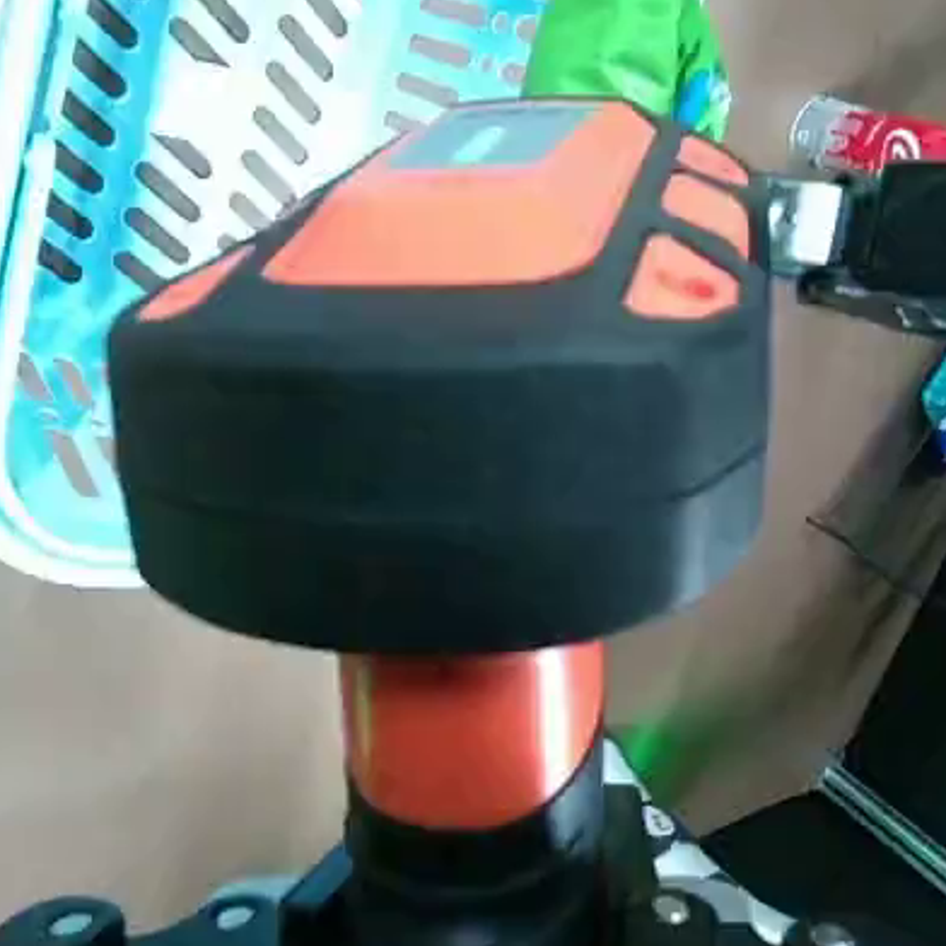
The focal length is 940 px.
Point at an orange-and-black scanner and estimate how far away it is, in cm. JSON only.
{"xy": [454, 413], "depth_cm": 7.4}
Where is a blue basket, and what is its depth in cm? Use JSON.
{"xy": [172, 83], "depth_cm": 43.2}
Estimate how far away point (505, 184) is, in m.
0.099
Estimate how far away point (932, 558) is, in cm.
129.3
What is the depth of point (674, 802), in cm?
116.4
